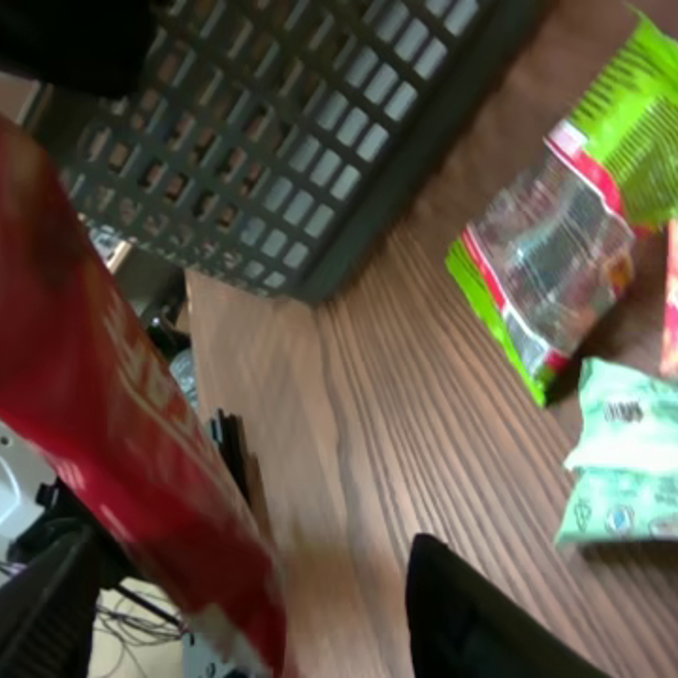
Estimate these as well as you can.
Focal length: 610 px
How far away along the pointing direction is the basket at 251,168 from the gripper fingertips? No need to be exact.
39 cm

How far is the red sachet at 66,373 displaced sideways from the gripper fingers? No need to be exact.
2 cm left

